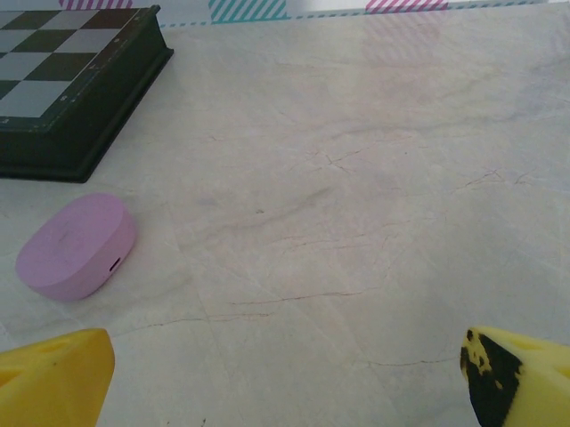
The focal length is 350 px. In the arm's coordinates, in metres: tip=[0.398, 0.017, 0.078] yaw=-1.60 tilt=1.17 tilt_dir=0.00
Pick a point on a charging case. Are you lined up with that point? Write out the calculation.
Charging case: at (76, 251)
Going straight down, the gripper lands at: (296, 404)
Offset right in the picture ≈ -0.104 m
Offset up in the picture ≈ 0.062 m
Picture right, in the arm's axes = (cos(yaw), sin(yaw)) = (cos(-1.60), sin(-1.60)) = (-0.029, -1.000)
Picture up, in the arm's axes = (-sin(yaw), cos(yaw)) = (1.000, -0.029)
Move = offset right × picture right + offset up × picture up = -0.104 × (-0.029, -1.000) + 0.062 × (1.000, -0.029) = (0.065, 0.102) m
New position = tip + move = (0.398, 0.017) + (0.065, 0.102) = (0.463, 0.119) m
Distance to move = √(0.065² + 0.102²) = 0.121 m
Lined up (within 0.02 m)? 0.121 ≥ 0.02, so no
